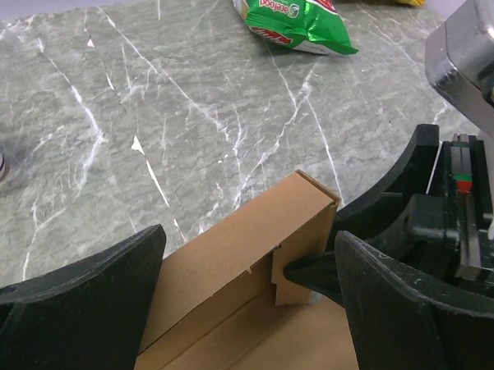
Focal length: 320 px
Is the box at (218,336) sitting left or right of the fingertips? left
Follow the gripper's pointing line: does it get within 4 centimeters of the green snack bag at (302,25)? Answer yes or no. no
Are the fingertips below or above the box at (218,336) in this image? above
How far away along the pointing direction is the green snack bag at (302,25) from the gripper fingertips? roughly 357 millimeters
